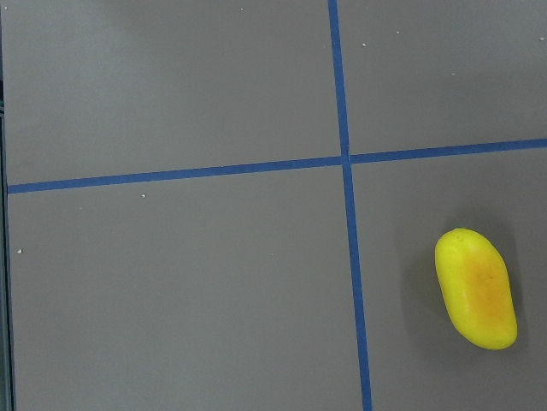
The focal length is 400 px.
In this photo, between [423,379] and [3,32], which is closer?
[423,379]

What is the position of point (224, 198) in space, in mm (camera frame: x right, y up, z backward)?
(-55, 10, -441)

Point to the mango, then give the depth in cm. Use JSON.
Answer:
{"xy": [475, 288], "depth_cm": 36.3}

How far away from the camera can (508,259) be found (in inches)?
16.41

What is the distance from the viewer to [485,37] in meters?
0.429

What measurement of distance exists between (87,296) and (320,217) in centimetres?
27.7

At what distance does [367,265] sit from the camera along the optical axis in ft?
1.401

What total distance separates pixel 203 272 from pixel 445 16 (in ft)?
1.269

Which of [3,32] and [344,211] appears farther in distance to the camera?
[3,32]

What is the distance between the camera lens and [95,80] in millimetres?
459

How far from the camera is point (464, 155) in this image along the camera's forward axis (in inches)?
16.73

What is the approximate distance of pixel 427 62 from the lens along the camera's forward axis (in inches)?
17.03

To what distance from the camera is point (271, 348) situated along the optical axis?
1.410 feet

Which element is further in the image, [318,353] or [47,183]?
[47,183]

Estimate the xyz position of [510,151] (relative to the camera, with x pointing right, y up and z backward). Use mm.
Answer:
(252, 59, -421)

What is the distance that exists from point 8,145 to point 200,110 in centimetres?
23.0

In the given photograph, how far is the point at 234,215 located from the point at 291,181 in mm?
73

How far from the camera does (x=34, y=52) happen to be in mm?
466
